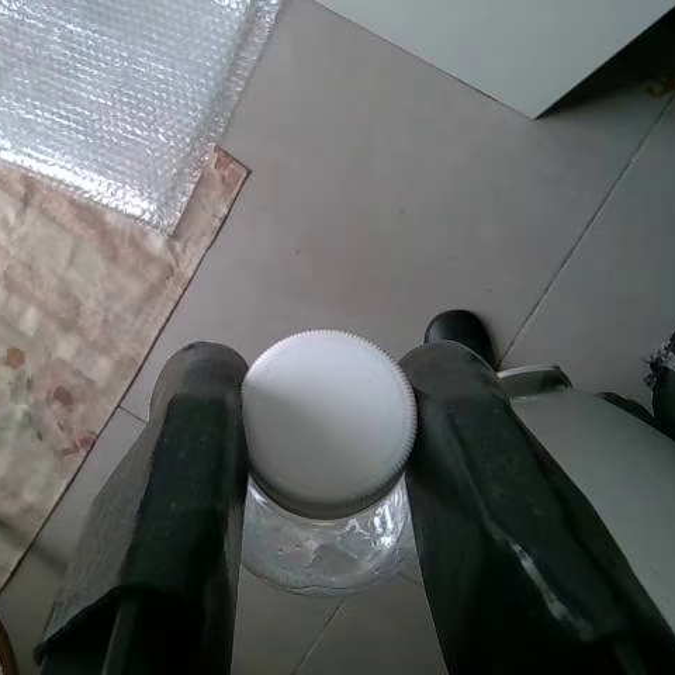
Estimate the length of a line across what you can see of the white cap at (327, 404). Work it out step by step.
Real size ≈ 2.7 cm
Edge pixels: (316, 330), (345, 515)
Size in pixels = √((345 - 316)² + (515 - 330)²) = 187 px
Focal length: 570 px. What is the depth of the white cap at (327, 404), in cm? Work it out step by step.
Depth = focal length · real size / size in pixels = 570 · 2.7 / 187 = 8.2 cm
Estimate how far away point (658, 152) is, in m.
0.569
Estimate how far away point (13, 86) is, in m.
0.619
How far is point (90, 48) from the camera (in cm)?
60.0
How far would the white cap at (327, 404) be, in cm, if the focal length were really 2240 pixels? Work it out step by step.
Depth = focal length · real size / size in pixels = 2240 · 2.7 / 187 = 32.3 cm
